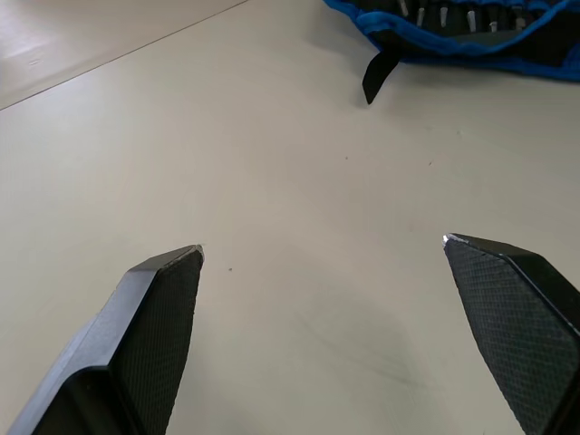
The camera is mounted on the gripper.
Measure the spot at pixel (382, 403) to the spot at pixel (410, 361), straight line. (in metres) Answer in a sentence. The distance is about 0.018 metres.
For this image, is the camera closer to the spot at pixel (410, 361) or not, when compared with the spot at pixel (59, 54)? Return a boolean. True
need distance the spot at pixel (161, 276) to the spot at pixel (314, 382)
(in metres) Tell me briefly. approx 0.081 metres
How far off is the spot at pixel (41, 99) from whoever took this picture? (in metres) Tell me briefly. Estimated at 0.241 metres.
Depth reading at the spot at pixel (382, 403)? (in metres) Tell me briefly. About 0.122 metres from the camera.
